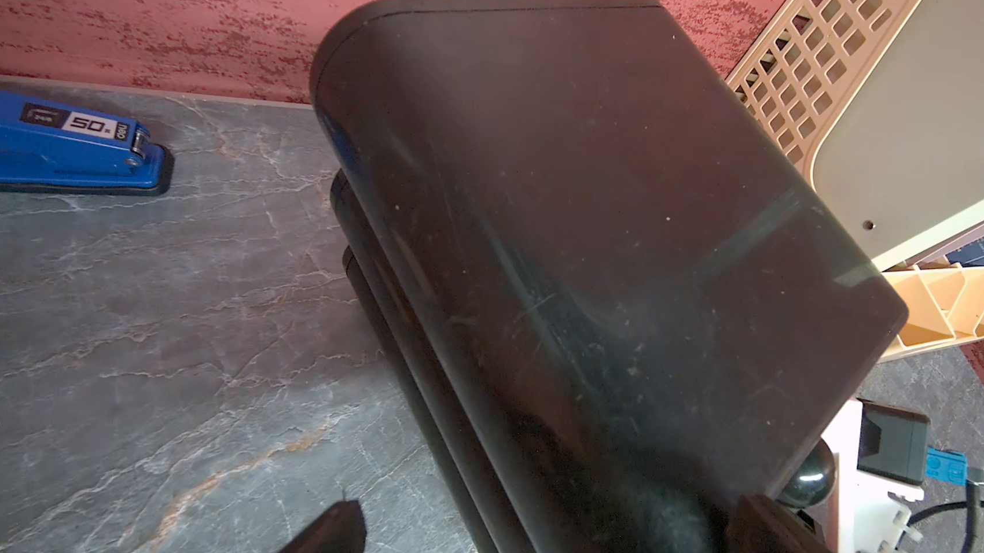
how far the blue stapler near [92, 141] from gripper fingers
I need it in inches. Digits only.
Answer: 12.7
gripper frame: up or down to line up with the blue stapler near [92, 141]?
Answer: up
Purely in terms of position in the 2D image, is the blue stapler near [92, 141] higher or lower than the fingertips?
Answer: higher
